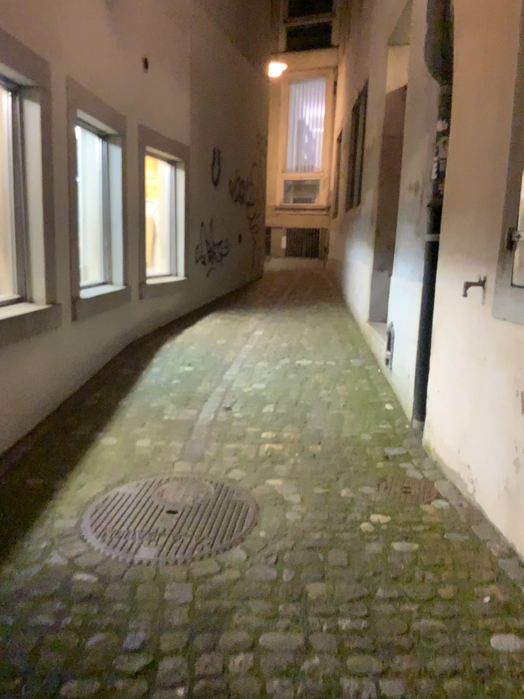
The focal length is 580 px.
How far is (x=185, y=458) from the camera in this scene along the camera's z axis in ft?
9.54

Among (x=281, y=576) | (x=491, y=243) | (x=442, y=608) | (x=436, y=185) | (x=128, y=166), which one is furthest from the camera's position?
(x=128, y=166)

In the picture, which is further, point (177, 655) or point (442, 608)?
point (442, 608)

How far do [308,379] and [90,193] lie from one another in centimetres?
218

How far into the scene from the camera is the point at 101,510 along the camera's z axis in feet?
7.87

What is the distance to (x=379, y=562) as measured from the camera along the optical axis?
2062mm

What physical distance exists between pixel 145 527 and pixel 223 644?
71cm

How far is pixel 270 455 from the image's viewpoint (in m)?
2.95

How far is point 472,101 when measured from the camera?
2432mm

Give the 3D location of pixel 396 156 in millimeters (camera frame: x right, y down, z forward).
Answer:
(940, -1297, 4062)

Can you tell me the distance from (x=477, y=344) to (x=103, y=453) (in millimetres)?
1848

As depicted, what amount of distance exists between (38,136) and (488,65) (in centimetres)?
228

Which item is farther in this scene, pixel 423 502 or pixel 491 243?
pixel 423 502

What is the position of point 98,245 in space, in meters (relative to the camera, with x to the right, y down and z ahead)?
(-1.26, -0.74, 4.52)

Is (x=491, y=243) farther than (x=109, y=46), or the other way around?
(x=109, y=46)

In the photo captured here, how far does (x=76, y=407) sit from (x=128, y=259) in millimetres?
1749

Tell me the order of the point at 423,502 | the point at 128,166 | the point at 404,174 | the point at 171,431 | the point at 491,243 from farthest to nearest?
the point at 128,166
the point at 404,174
the point at 171,431
the point at 423,502
the point at 491,243

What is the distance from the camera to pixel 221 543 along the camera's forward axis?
216cm

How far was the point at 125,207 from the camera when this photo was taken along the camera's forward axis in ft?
15.8

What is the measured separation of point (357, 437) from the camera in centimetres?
318

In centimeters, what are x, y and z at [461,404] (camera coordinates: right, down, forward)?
(90, 28, 260)

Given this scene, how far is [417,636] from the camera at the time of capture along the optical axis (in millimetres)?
1719

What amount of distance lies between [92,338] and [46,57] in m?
1.77
